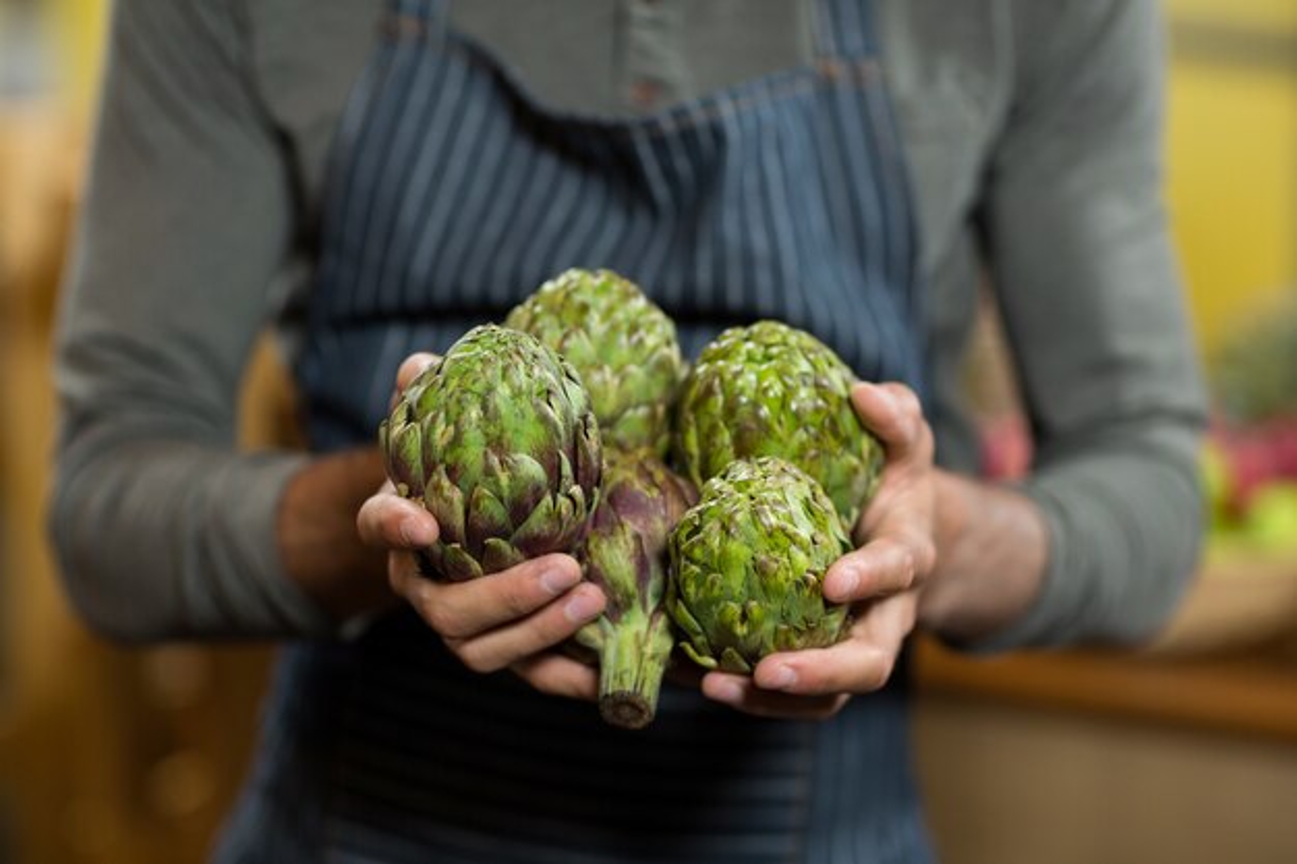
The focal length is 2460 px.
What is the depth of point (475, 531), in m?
0.943
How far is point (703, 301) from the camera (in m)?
1.217
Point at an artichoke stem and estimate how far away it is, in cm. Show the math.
Pixel: (632, 670)
Opposite edges: (620, 726), (647, 618)
Size in the image = √((647 − 620)² + (726 − 618)²) = 111 px
Real size ≈ 4.4 cm
Depth = focal length × real size ÷ size in the image = 2460 × 4.4 ÷ 111 = 97.5 cm
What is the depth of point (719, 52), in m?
1.263
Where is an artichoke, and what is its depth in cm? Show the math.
Pixel: (632, 583)
Opposite edges: (624, 726), (639, 452)
Size in the image = √((639 − 624)² + (726 − 452)²) = 274 px
Real size ≈ 11.0 cm
Depth = focal length × real size ÷ size in the image = 2460 × 11.0 ÷ 274 = 98.8 cm
